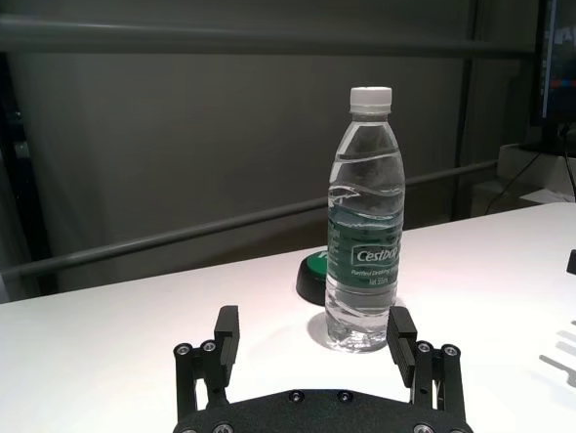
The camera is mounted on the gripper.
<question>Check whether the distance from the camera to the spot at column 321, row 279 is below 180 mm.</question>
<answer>no</answer>
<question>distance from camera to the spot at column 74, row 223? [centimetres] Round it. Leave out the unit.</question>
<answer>80</answer>
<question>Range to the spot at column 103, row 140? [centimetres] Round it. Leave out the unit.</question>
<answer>78</answer>
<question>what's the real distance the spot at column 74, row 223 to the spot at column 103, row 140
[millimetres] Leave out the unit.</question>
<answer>185</answer>
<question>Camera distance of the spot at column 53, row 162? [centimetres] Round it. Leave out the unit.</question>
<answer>75</answer>
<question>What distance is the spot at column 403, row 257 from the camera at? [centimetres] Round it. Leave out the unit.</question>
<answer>51</answer>
